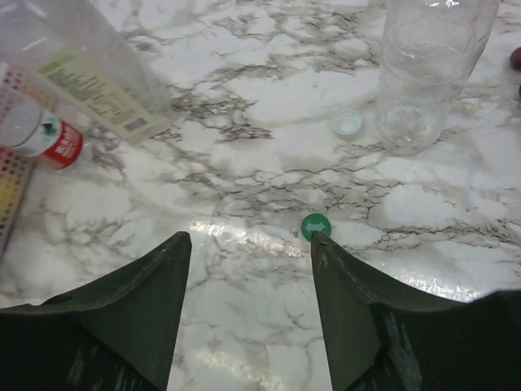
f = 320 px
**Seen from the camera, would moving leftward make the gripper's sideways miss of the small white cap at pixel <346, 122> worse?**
yes

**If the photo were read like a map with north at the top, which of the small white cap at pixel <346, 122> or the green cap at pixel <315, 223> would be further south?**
the green cap

